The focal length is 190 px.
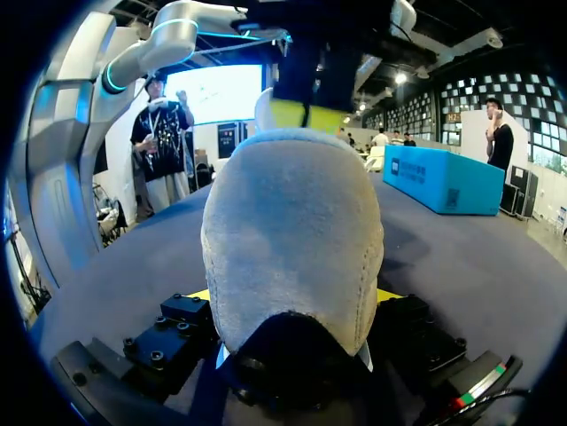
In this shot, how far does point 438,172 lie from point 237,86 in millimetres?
1923

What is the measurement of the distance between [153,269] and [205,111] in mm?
1900

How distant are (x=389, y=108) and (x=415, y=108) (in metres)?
1.152

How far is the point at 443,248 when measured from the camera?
20.3 cm

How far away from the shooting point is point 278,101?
0.288ft

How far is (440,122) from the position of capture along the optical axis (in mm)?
4463

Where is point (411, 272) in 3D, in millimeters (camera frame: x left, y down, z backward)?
(-125, 59, -168)

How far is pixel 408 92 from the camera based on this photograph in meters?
5.005

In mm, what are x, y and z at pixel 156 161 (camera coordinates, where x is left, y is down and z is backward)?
(1034, -423, -1051)

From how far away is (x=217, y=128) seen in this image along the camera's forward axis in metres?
3.850

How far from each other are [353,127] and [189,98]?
6.347m

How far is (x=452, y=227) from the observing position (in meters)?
0.261

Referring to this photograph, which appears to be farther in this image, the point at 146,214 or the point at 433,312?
the point at 146,214

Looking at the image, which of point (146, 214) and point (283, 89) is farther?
point (146, 214)

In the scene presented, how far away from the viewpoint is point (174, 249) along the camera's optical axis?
21.2 cm

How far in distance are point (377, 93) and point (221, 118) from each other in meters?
7.047

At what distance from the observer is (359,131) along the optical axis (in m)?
6.076

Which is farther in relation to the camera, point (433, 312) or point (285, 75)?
point (433, 312)

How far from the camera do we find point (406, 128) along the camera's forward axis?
5649 millimetres

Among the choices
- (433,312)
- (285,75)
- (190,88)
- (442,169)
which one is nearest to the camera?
(285,75)

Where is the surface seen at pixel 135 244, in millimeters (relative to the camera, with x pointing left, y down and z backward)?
(256, 42, -215)

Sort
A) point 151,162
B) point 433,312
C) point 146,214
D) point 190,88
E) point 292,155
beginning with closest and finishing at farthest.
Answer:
point 292,155, point 433,312, point 151,162, point 190,88, point 146,214

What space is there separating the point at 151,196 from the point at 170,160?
1.078 feet
